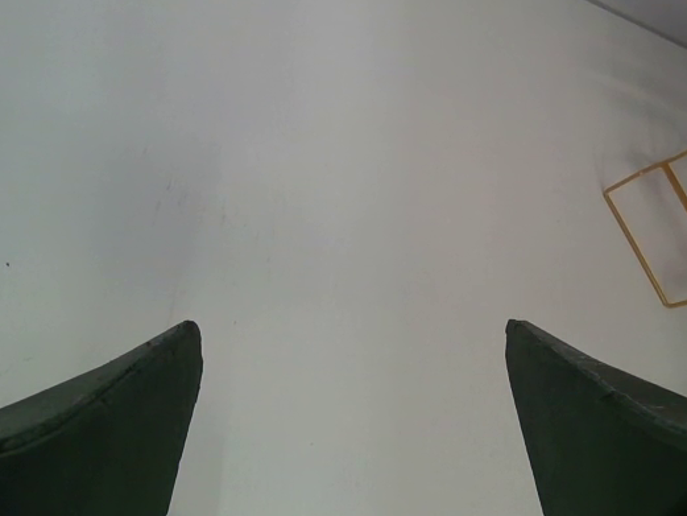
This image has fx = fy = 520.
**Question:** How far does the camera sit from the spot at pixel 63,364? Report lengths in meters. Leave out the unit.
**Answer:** 0.337

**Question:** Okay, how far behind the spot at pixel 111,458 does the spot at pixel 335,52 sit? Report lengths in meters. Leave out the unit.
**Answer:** 0.407

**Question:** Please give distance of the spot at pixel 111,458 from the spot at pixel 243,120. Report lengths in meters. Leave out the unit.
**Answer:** 0.380

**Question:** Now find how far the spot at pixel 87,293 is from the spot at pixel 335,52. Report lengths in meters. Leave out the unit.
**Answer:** 0.316

